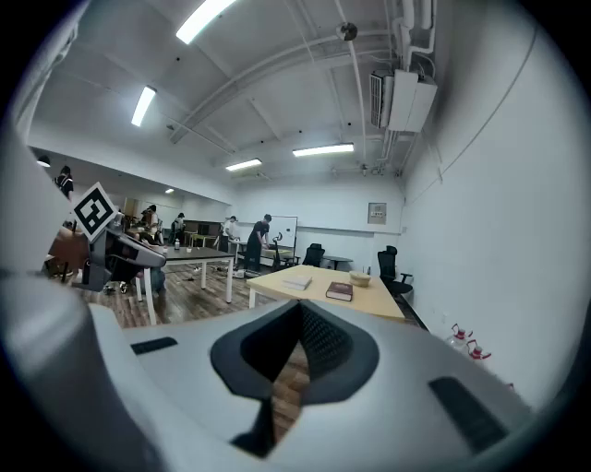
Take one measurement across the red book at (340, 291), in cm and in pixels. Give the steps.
Real size ~ 15.7 cm
Edge pixels: (327, 289), (353, 293)
Size in pixels = sqrt((353 - 327)**2 + (293 - 289)**2) = 26 px
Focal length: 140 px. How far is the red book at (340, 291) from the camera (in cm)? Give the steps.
Distance = focal length * real size / size in pixels = 140 * 15.7 / 26 = 84.5 cm
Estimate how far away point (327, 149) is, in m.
2.34
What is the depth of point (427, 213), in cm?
178.3
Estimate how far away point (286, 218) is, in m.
4.02
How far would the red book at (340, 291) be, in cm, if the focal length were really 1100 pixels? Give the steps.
Distance = focal length * real size / size in pixels = 1100 * 15.7 / 26 = 664.2 cm
